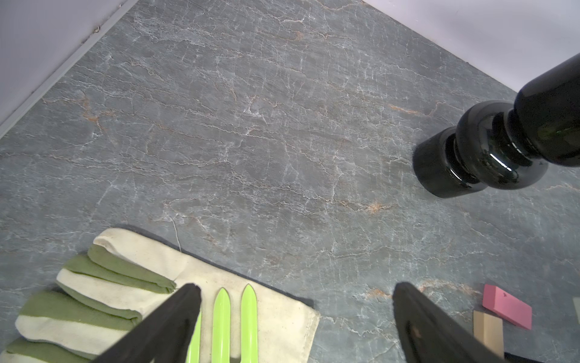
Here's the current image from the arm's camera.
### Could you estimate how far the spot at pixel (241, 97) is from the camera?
About 28.0 cm.

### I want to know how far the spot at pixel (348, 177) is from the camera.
About 28.3 cm.

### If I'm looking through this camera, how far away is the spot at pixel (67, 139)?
About 22.1 cm.

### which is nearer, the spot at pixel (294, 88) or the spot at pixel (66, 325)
The spot at pixel (66, 325).

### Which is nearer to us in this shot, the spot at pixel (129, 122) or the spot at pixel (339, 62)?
The spot at pixel (129, 122).

